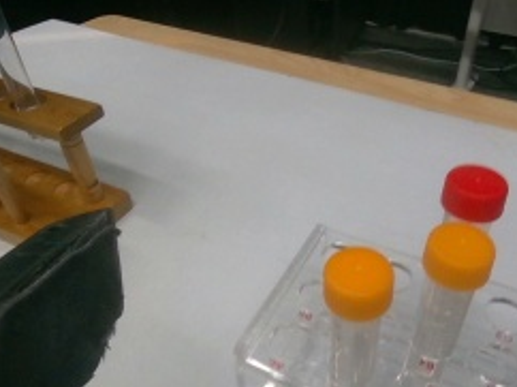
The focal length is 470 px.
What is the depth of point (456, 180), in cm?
15.8
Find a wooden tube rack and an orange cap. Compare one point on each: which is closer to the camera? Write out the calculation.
Wooden tube rack: pixel (1, 191), depth ~ 29.3 cm
Orange cap: pixel (357, 268), depth ~ 13.6 cm
Compare the depths: 13.6 < 29.3
Closer to the camera: orange cap
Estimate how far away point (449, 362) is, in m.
0.170
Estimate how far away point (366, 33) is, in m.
2.224
